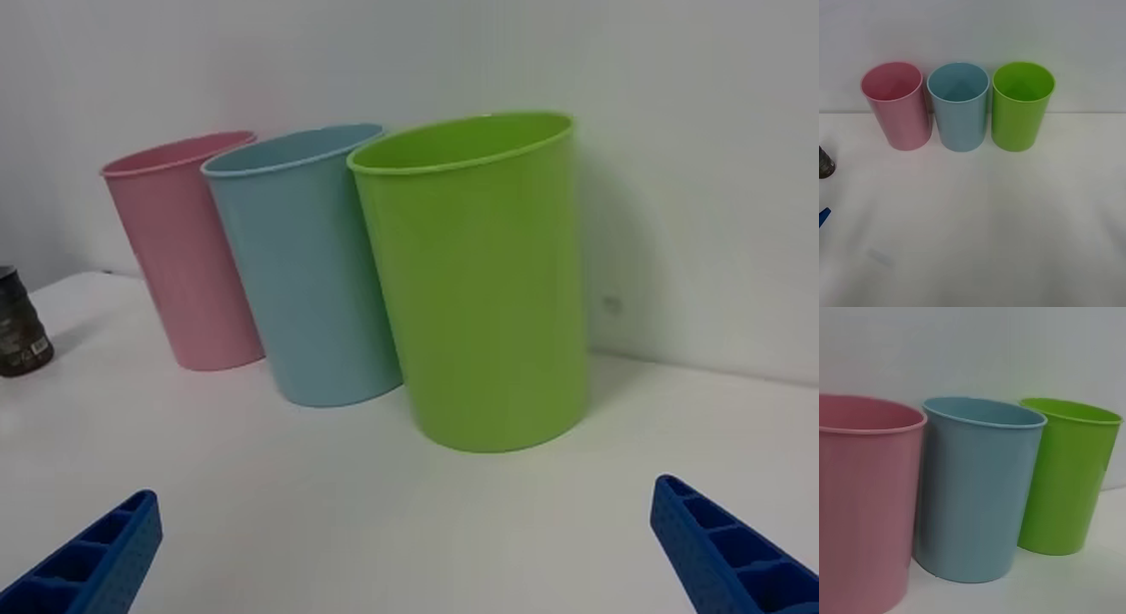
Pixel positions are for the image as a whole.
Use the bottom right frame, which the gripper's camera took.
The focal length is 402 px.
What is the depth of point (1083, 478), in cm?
61.5
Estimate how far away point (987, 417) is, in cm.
59.4
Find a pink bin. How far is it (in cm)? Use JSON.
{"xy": [841, 502], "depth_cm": 39.2}
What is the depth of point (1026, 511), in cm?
64.3
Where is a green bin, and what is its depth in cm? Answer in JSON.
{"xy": [1067, 477], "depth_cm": 60.7}
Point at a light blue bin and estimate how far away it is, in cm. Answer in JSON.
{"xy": [977, 485], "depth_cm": 49.7}
